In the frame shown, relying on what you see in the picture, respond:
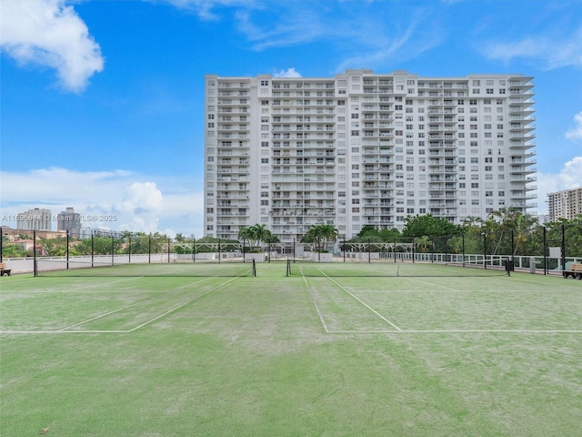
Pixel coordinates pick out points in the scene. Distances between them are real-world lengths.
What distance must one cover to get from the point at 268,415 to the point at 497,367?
3749 millimetres

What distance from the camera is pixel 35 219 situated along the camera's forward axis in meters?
41.3

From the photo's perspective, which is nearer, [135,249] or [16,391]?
[16,391]

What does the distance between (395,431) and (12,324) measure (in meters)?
9.32

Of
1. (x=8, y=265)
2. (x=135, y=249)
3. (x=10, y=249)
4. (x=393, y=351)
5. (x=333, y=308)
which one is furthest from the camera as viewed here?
(x=135, y=249)

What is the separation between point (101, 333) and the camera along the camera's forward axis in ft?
27.0

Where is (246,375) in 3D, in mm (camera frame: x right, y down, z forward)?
(-605, 2153, 5496)

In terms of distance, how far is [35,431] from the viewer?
391 centimetres

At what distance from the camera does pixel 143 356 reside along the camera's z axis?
649 centimetres

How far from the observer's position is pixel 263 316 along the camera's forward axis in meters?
10.2

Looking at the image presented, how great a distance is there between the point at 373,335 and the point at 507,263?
22573mm

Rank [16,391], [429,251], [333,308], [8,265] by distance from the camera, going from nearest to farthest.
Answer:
[16,391]
[333,308]
[8,265]
[429,251]

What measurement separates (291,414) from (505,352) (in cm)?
445

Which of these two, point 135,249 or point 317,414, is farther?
point 135,249

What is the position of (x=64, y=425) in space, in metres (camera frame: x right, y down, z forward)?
(-2.27, 2.07, 4.01)

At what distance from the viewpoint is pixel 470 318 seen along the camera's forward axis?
33.3ft

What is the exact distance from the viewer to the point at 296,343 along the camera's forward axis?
24.0 feet

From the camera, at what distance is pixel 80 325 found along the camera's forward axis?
912cm

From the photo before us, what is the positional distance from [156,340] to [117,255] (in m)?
39.3

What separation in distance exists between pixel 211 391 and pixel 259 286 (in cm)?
1349

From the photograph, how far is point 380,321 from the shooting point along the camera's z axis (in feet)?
31.4

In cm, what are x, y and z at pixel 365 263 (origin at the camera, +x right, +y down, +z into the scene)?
(890, 540, 4806)

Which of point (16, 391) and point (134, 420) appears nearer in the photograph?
point (134, 420)
